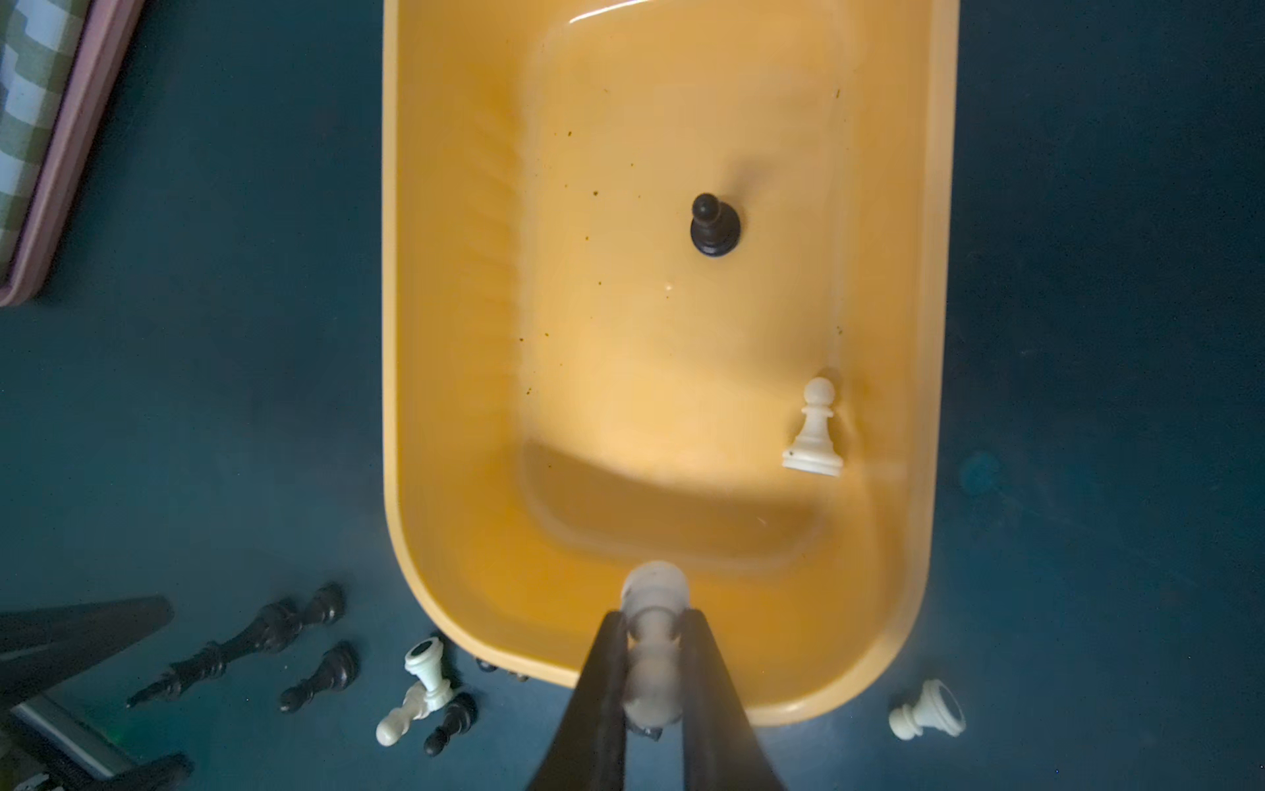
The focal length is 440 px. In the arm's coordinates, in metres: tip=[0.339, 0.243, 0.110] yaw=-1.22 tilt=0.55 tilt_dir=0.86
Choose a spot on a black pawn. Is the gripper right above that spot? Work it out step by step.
Black pawn: at (714, 226)
Where the gripper would land: (706, 522)
Gap right in the image ≈ 0.005 m
Gap up in the image ≈ 0.108 m
Image right, in the arm's axes = (cos(yaw), sin(yaw)) = (cos(-1.22), sin(-1.22)) = (0.344, -0.939)
Image up, in the arm's axes = (-sin(yaw), cos(yaw)) = (0.939, 0.344)
Move = gap right × image right + gap up × image up = 0.005 × (0.344, -0.939) + 0.108 × (0.939, 0.344) = (0.103, 0.032) m
New position = tip + move = (0.339, 0.243) + (0.103, 0.032) = (0.442, 0.275) m
Length of the move = √(0.103² + 0.032²) = 0.108 m
Lined up (within 0.02 m)? 0.108 ≥ 0.02, so no
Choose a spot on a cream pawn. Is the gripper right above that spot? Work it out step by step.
Cream pawn: at (654, 592)
Where the gripper would land: (706, 522)
Gap right in the image ≈ 0.003 m
Gap up in the image ≈ 0.012 m (measured in the arm's xy plane; from this camera angle, the point appears below the landing spot)
Image right, in the arm's axes = (cos(yaw), sin(yaw)) = (cos(-1.22), sin(-1.22)) = (0.344, -0.939)
Image up, in the arm's axes = (-sin(yaw), cos(yaw)) = (0.939, 0.344)
Move = gap right × image right + gap up × image up = 0.003 × (0.344, -0.939) + 0.012 × (0.939, 0.344) = (0.012, 0.001) m
New position = tip + move = (0.339, 0.243) + (0.012, 0.001) = (0.351, 0.244) m
Length of the move = √(0.012² + 0.001²) = 0.012 m
Lined up (within 0.02 m)? 0.012 < 0.02, so yes
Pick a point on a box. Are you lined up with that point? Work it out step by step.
Box: at (390, 342)
Where the gripper would land: (706, 522)
Gap right in the image ≈ -0.094 m
Gap up in the image ≈ 0.065 m
Image right, in the arm's axes = (cos(yaw), sin(yaw)) = (cos(-1.22), sin(-1.22)) = (0.344, -0.939)
Image up, in the arm's axes = (-sin(yaw), cos(yaw)) = (0.939, 0.344)
Move = gap right × image right + gap up × image up = -0.094 × (0.344, -0.939) + 0.065 × (0.939, 0.344) = (0.029, 0.111) m
New position = tip + move = (0.339, 0.243) + (0.029, 0.111) = (0.368, 0.354) m
Length of the move = √(0.029² + 0.111²) = 0.115 m
Lined up (within 0.02 m)? 0.115 ≥ 0.02, so no
